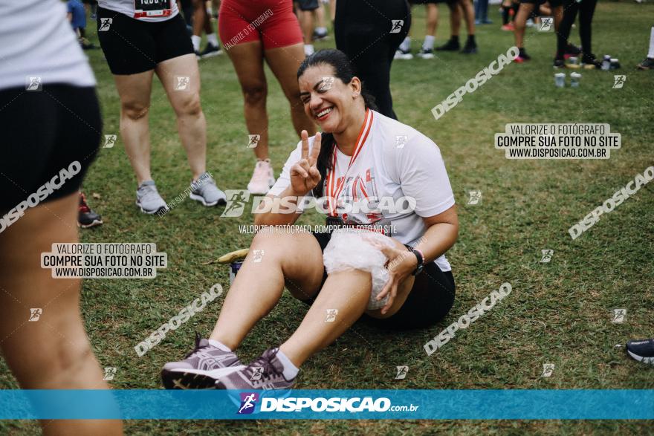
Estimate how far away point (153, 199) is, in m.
3.385
